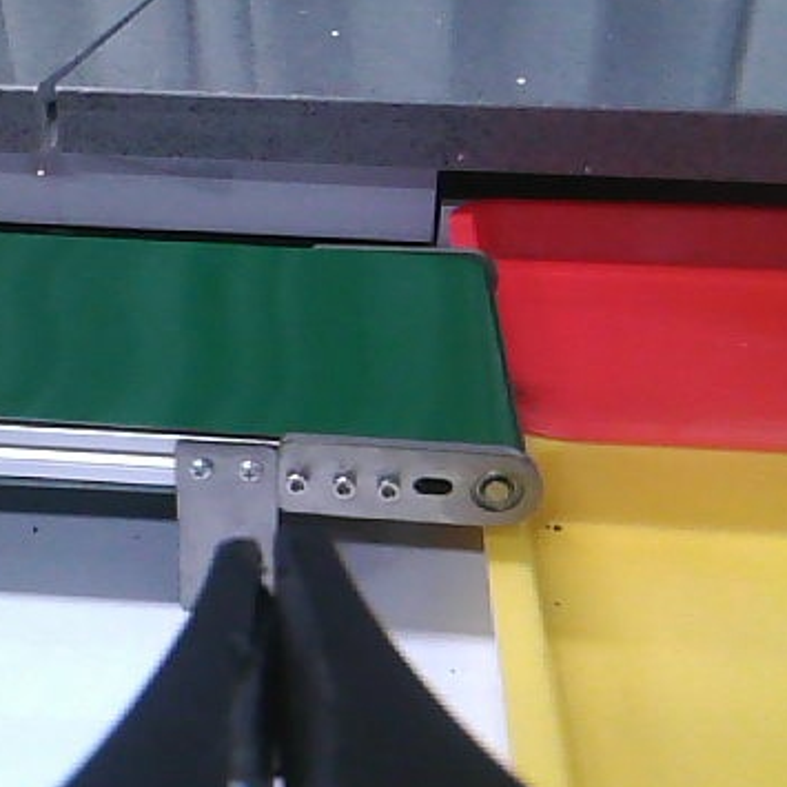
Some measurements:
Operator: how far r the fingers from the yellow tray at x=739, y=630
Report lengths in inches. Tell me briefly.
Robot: Measured at the fingertips, my distance to the yellow tray at x=739, y=630 is 11.7 in.
